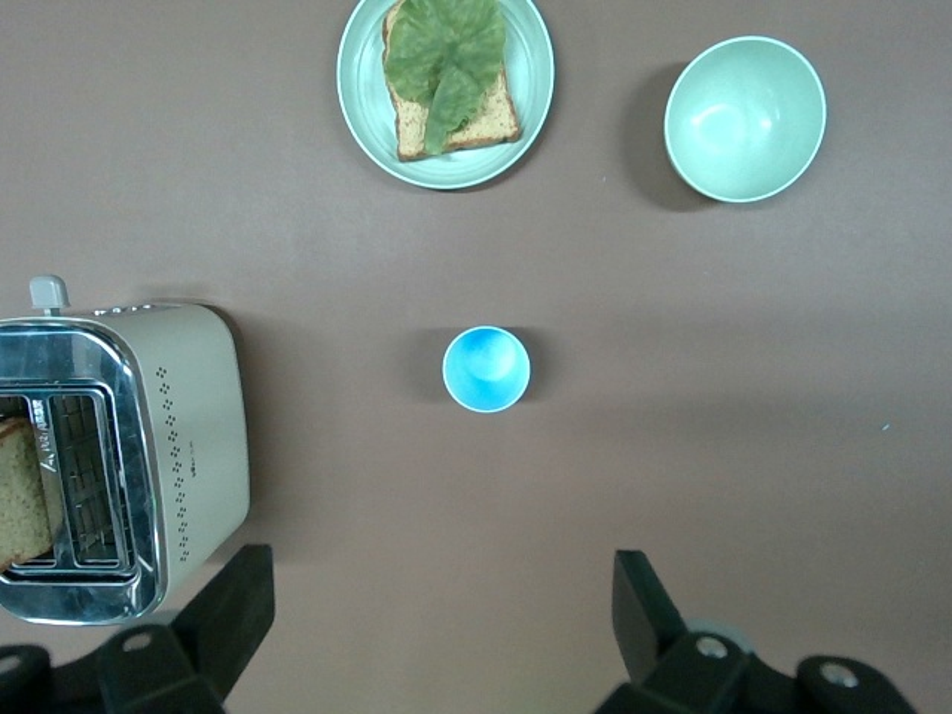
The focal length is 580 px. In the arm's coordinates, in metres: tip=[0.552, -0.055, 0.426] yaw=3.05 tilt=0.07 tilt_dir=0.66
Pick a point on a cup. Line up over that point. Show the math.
Cup: pixel (488, 368)
Spot straight below the gripper: (491, 368)
Error right in the image ≈ -0.003 m
Error up in the image ≈ 0.001 m
Image right, in the arm's axes = (cos(yaw), sin(yaw)) = (cos(3.05), sin(3.05)) = (-0.996, 0.091)
Image up, in the arm's axes = (-sin(yaw), cos(yaw)) = (-0.091, -0.996)
Move = error right × image right + error up × image up = -0.003 × (-0.996, 0.091) + 0.001 × (-0.091, -0.996) = (0.003, -0.001) m
New position = tip + move = (0.552, -0.055) + (0.003, -0.001) = (0.555, -0.056) m
Distance to move = √(0.003² + (-0.001)²) = 0.003 m
Already lined up (within 0.02 m)? 0.003 < 0.02, so yes
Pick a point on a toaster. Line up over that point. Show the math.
Toaster: pixel (118, 454)
Spot straight below the gripper: (491, 368)
Error right in the image ≈ -0.282 m
Error up in the image ≈ -0.038 m
Image right, in the arm's axes = (cos(yaw), sin(yaw)) = (cos(3.05), sin(3.05)) = (-0.996, 0.091)
Image up, in the arm's axes = (-sin(yaw), cos(yaw)) = (-0.091, -0.996)
Move = error right × image right + error up × image up = -0.282 × (-0.996, 0.091) + (-0.038) × (-0.091, -0.996) = (0.284, 0.012) m
New position = tip + move = (0.552, -0.055) + (0.284, 0.012) = (0.836, -0.043) m
Distance to move = √(0.284² + 0.012²) = 0.284 m
Already lined up (within 0.02 m)? 0.284 ≥ 0.02, so no
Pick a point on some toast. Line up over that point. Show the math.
Toast: pixel (20, 499)
Spot straight below the gripper: (491, 368)
Error right in the image ≈ -0.364 m
Error up in the image ≈ -0.072 m
Image right, in the arm's axes = (cos(yaw), sin(yaw)) = (cos(3.05), sin(3.05)) = (-0.996, 0.091)
Image up, in the arm's axes = (-sin(yaw), cos(yaw)) = (-0.091, -0.996)
Move = error right × image right + error up × image up = -0.364 × (-0.996, 0.091) + (-0.072) × (-0.091, -0.996) = (0.369, 0.039) m
New position = tip + move = (0.552, -0.055) + (0.369, 0.039) = (0.921, -0.016) m
Distance to move = √(0.369² + 0.039²) = 0.371 m
Already lined up (within 0.02 m)? 0.371 ≥ 0.02, so no
